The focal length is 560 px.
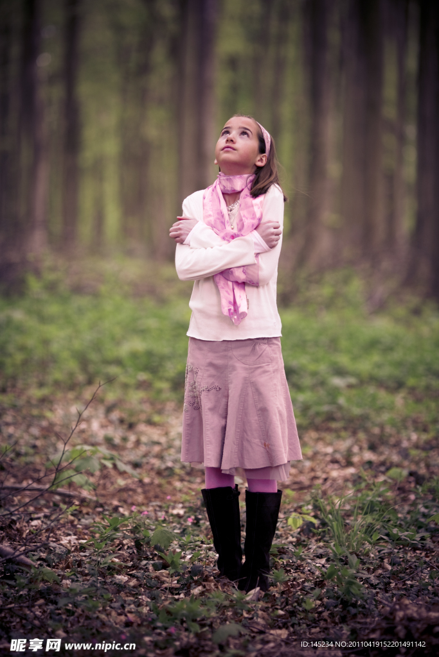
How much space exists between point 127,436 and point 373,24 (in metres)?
15.2

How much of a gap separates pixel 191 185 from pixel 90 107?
11.9 metres

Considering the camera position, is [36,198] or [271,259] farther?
[36,198]

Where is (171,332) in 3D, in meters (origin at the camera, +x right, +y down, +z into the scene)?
(-0.77, 0.07, 8.96)

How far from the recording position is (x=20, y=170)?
81.5 feet

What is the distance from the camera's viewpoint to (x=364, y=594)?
287 centimetres

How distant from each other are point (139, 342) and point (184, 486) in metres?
3.86

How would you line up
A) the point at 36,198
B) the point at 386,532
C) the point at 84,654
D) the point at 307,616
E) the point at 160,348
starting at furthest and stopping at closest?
the point at 36,198 > the point at 160,348 > the point at 386,532 > the point at 307,616 > the point at 84,654

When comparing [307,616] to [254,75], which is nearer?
[307,616]

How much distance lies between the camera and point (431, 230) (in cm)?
1230

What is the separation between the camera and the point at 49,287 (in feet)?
38.5

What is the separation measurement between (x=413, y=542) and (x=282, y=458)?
4.29 ft

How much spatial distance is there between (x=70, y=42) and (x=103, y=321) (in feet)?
39.3

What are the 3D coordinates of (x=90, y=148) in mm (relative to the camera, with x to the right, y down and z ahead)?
(-5720, -8022, 25047)

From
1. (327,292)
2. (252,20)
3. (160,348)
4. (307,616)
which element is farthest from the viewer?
(252,20)

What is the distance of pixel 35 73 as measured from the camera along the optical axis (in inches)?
581

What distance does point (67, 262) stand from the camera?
13281 millimetres

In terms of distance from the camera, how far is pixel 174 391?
7.12 m

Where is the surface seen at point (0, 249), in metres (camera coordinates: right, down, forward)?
(-4.54, -1.64, 11.70)

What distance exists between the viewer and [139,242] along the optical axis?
821 inches

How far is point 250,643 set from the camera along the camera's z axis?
2.48 meters

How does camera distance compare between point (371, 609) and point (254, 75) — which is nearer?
point (371, 609)

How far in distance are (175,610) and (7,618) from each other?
0.77 metres
